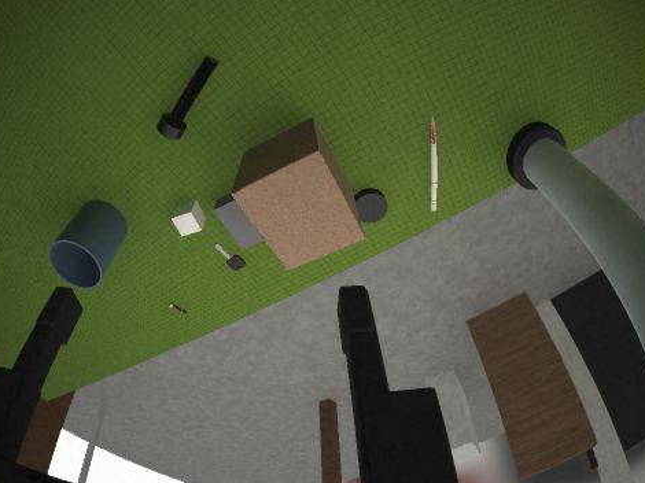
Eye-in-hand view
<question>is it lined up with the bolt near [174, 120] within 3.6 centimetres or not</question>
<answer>No</answer>
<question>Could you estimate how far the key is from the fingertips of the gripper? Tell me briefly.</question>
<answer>Distance from the fingertips to the key: 36.6 centimetres.</answer>
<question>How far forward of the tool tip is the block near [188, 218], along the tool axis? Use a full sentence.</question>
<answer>Along the tool axis, the block near [188, 218] sits beyond the tool tip by 26.1 centimetres.</answer>
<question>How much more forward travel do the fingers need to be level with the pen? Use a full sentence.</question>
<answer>For the fingertips to be even with the pen, the arm must advance 28.0 centimetres.</answer>
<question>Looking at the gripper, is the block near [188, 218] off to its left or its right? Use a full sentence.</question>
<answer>To grasp the block near [188, 218], the jaws have to slide left.</answer>
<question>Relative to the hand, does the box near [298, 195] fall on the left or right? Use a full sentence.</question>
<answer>Compared with the jaws, the box near [298, 195] is off to the right.</answer>
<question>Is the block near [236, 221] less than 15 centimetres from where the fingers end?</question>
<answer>No</answer>
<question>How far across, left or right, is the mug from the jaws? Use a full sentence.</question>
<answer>Lining my fingers up with the mug takes a sideways move of 20.2 centimetres left.</answer>
